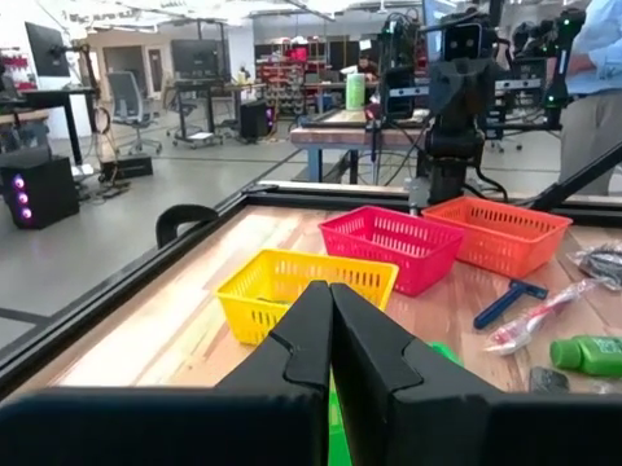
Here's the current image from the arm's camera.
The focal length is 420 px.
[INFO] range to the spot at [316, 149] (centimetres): 176
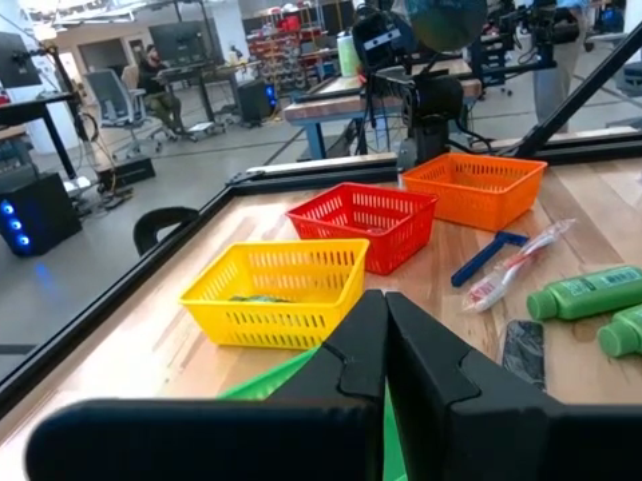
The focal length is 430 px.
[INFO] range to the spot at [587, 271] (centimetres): 39
